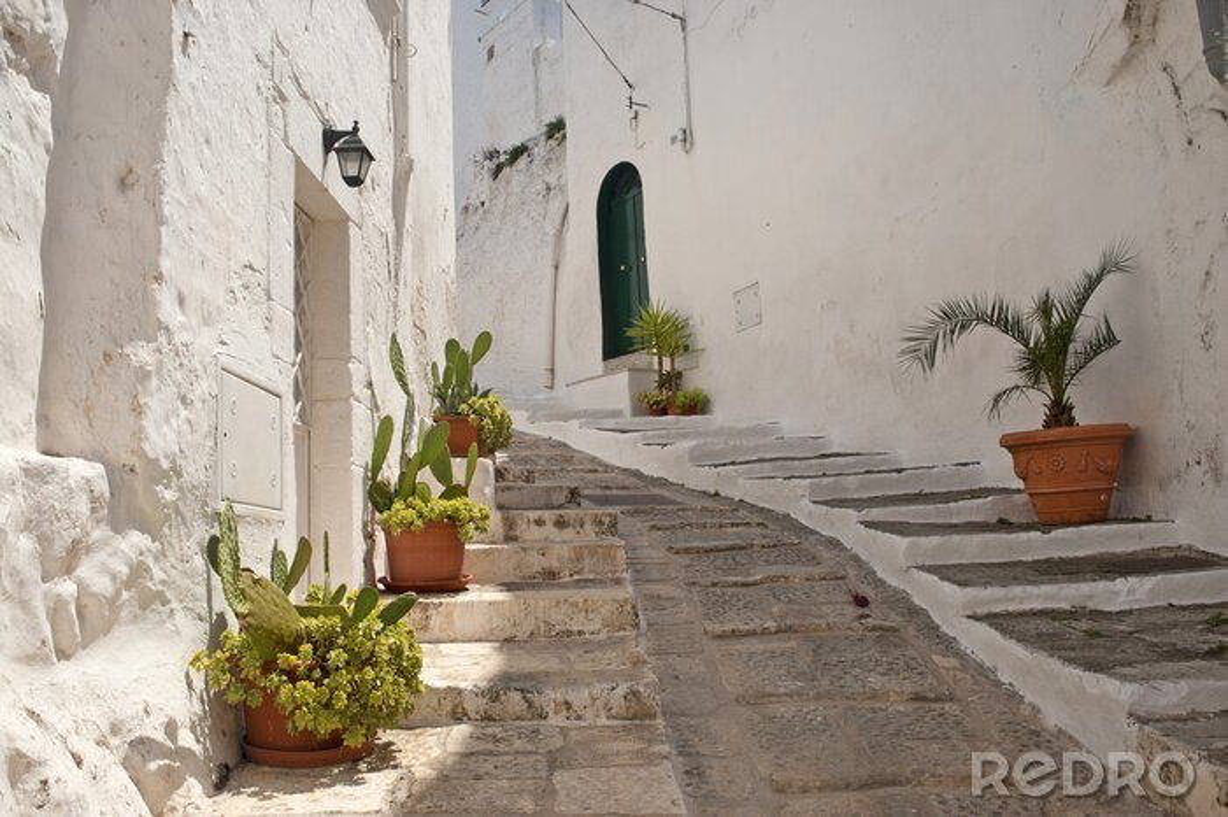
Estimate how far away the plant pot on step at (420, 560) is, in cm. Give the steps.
Endpoints: (385, 556), (465, 556)
Physical size: about 34.5 cm
Size in pixels = 465 - 385 = 80 px
Focal length: about 1010 px
Distance from the camera = focal length * physical size / size in pixels = 1010 * 34.5 / 80 = 435.6 cm
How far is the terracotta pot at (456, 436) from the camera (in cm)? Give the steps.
Endpoints: (435, 416), (466, 456)
Physical size: about 30.8 cm
Size in pixels = sqrt((466 - 435)^2 + (456 - 416)^2) = 51 px
Distance from the camera = focal length * physical size / size in pixels = 1010 * 30.8 / 51 = 610.0 cm
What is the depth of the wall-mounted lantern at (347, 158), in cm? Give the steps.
Endpoints: (328, 126), (357, 188)
Physical size: about 27.0 cm
Size in pixels = sqrt((357 - 328)^2 + (188 - 126)^2) = 68 px
Distance from the camera = focal length * physical size / size in pixels = 1010 * 27.0 / 68 = 401.0 cm
